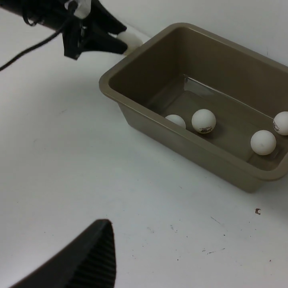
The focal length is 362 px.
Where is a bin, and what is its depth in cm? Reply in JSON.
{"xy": [186, 146], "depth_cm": 53.1}
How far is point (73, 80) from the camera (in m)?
0.69
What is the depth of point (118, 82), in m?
0.57
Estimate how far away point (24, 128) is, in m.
0.60
